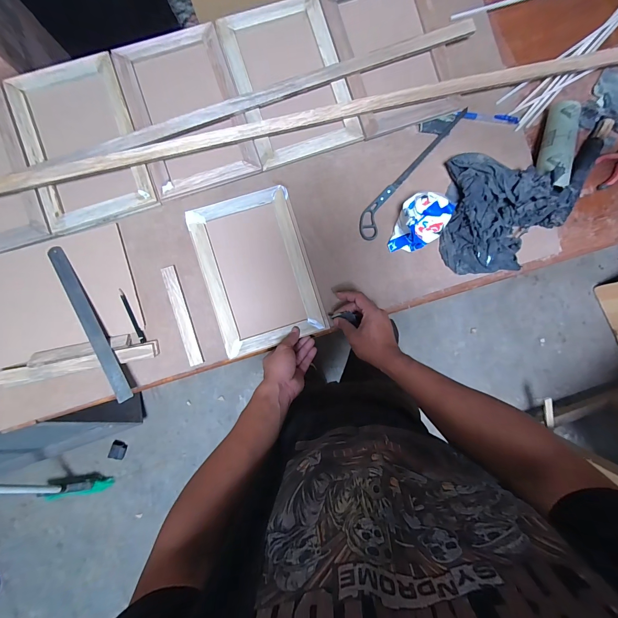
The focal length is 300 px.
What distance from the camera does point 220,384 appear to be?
1354mm

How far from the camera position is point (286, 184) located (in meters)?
0.612

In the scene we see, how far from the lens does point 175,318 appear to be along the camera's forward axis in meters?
0.592

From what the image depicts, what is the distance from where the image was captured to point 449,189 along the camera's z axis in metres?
0.618

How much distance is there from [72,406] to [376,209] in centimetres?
72.8

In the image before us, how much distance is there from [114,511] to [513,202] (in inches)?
73.17

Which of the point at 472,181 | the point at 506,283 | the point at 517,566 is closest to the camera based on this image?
the point at 517,566

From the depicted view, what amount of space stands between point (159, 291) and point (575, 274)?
5.642 feet

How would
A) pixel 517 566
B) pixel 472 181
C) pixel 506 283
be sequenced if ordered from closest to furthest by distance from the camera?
pixel 517 566 < pixel 472 181 < pixel 506 283

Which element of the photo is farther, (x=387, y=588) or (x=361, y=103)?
(x=361, y=103)

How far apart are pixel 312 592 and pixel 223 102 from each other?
714 mm

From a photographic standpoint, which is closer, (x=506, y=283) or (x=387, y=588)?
(x=387, y=588)

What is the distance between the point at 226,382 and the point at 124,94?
3.514ft

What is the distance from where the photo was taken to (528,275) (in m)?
1.369

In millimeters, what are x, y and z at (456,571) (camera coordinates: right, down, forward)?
(100, 177, 205)

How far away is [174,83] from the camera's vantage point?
1.955 feet

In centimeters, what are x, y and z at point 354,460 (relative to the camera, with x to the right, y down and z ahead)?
(4.9, 16.3, 32.7)

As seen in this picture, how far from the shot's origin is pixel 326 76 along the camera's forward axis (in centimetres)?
59.2

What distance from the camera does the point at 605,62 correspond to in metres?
0.605

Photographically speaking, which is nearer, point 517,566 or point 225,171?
point 517,566

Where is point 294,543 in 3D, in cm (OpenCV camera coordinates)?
(-1.2, 19.1, 24.6)

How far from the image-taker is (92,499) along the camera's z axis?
4.269ft

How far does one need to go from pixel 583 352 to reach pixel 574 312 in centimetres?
18.2
